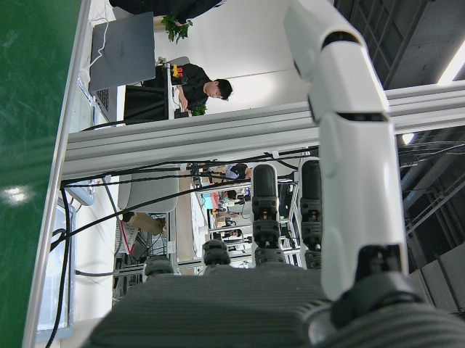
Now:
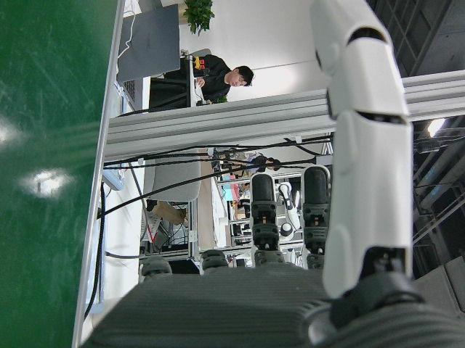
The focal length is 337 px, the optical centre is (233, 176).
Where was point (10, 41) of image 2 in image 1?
out of view
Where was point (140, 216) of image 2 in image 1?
[114, 231]
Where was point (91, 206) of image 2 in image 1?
[42, 237]
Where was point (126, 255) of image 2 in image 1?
[99, 273]
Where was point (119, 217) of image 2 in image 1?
[91, 234]
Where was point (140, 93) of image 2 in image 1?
[114, 103]
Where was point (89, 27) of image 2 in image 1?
[42, 36]
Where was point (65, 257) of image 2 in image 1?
[6, 302]
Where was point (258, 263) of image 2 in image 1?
on the gripper
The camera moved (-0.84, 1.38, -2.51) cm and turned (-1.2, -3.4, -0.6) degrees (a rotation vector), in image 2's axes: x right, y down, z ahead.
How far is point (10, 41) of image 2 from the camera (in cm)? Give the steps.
Match in image 1: out of view, so can't triangulate
Estimated depth ≈ 20.0 cm
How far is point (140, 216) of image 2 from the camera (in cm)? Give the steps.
Match in image 1: (114, 231)
Lens distortion: small
Corrected for the turn = (114, 231) rotated by (1.2, 3.4, 0.6) degrees = (136, 222)
Parallax in y = 222 - 216 = 6 px, too small to triangulate
Estimated depth ≈ 122.6 cm
